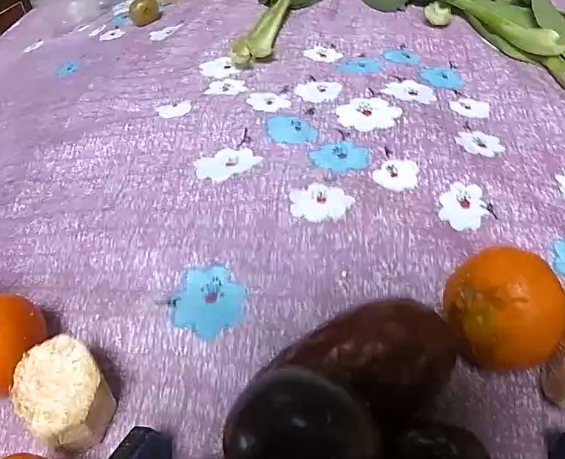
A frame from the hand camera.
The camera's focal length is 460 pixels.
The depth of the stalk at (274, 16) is 10.4 inches.
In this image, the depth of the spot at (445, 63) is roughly 8.6 inches.
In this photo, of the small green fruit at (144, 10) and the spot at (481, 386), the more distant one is the small green fruit at (144, 10).
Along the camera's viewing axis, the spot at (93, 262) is 6.2 inches out.
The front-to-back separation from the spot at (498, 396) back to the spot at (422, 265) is 1.2 inches.
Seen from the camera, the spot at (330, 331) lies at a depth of 3.8 inches.
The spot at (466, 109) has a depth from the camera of 7.5 inches.
